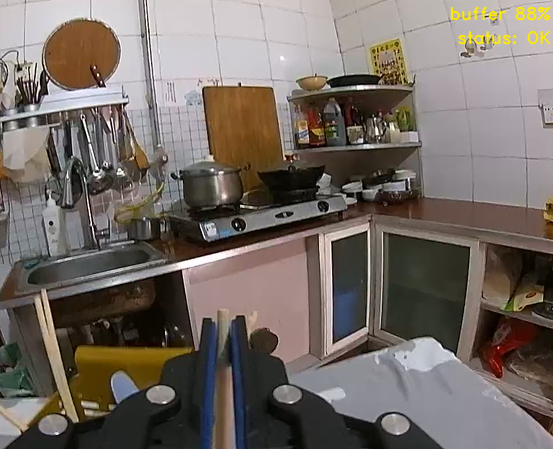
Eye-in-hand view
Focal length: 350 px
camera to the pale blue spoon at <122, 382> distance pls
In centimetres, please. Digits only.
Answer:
23.2
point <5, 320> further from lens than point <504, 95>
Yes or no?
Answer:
No
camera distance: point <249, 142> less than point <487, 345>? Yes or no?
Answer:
No
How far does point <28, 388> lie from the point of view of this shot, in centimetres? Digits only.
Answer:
91.4
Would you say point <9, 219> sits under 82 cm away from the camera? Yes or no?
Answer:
No
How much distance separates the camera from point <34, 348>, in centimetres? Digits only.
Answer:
90.4
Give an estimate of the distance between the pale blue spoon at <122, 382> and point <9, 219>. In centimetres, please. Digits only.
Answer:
139.6
